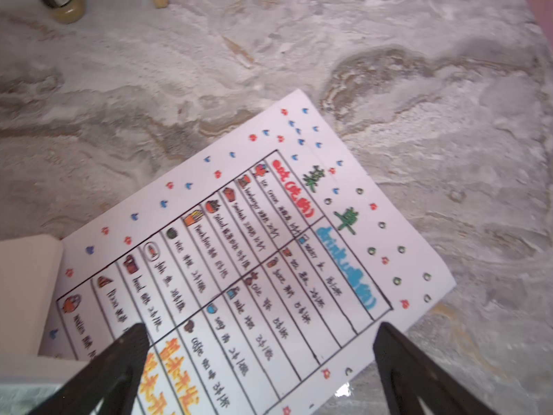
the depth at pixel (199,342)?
About 177mm
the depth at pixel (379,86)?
About 241mm
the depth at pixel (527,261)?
About 207mm
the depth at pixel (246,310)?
About 184mm
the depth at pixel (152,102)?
About 223mm
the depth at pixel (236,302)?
About 185mm
